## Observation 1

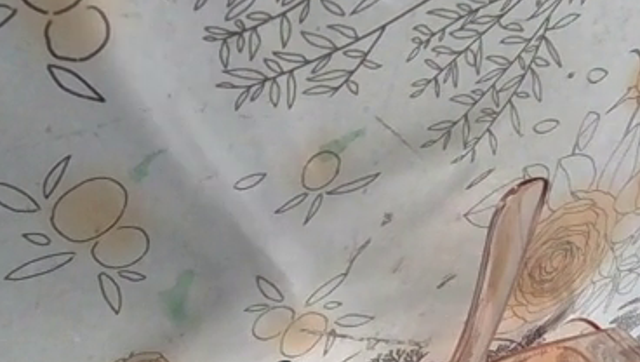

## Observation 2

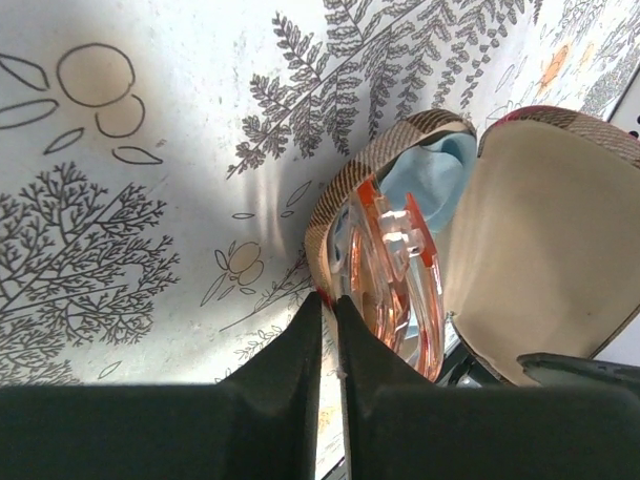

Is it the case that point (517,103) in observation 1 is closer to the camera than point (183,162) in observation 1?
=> No.
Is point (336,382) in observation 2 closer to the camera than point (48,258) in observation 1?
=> No.
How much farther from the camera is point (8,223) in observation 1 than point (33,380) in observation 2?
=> 0.025 metres.
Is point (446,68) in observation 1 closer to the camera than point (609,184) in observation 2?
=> No.
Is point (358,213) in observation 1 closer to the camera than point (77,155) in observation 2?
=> No.
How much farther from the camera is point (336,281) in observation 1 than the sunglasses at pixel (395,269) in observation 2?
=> 0.030 metres.
